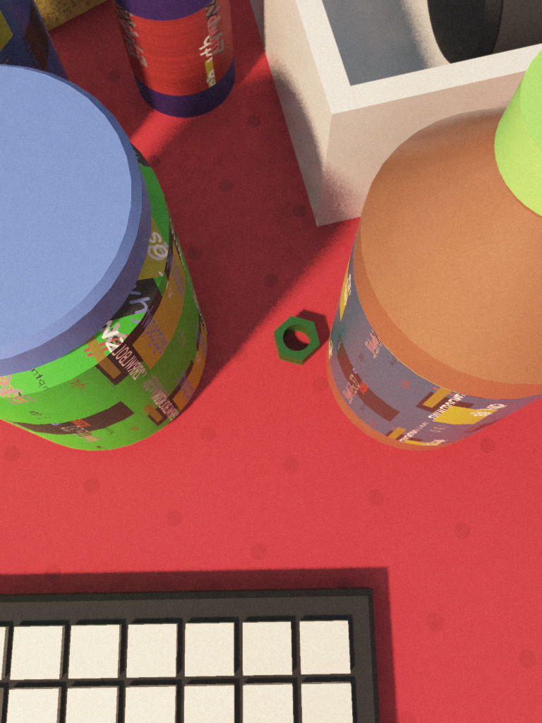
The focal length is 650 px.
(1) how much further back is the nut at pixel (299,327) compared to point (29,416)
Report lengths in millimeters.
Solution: 79
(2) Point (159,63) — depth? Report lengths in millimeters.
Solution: 256
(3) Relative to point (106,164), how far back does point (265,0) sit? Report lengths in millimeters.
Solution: 117
